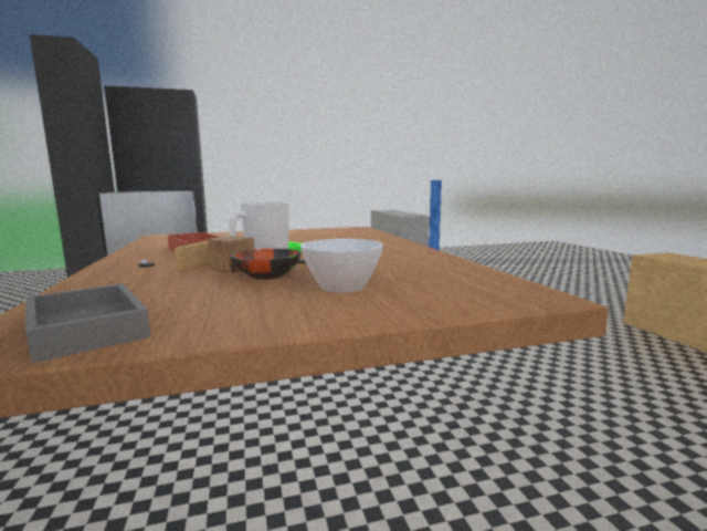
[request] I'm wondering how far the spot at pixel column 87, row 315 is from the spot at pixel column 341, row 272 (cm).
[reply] 22.8cm
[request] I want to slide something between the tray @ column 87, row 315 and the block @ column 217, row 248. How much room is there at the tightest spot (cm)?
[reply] 15.1cm
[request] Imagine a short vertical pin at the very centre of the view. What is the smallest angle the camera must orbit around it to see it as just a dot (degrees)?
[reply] 78°
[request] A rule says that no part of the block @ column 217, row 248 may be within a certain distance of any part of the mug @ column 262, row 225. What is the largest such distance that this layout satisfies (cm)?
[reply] 1.0cm
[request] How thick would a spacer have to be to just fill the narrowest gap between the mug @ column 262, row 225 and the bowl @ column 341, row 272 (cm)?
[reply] 14.6cm
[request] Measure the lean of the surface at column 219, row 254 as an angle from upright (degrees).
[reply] 0°
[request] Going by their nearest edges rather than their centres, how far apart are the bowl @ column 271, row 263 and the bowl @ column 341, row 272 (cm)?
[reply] 2.6cm
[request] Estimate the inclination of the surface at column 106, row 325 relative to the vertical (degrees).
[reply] 0°
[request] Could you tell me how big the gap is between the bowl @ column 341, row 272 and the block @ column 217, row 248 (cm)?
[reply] 11.8cm
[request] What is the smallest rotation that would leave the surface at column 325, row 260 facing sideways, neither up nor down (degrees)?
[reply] 17°
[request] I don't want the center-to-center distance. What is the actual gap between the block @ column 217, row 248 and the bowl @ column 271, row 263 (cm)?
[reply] 0.9cm
